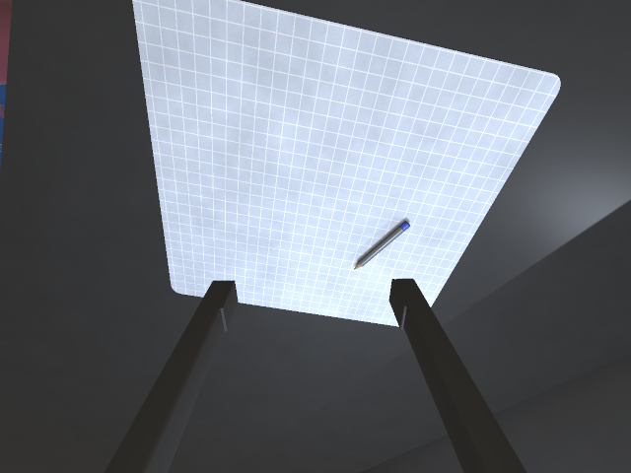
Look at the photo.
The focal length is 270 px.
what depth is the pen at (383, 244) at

Approximately 34.8 cm

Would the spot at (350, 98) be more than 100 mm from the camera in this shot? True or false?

True

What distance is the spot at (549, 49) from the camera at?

Approximately 24.3 cm

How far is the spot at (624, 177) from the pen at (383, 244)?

Approximately 27.2 cm

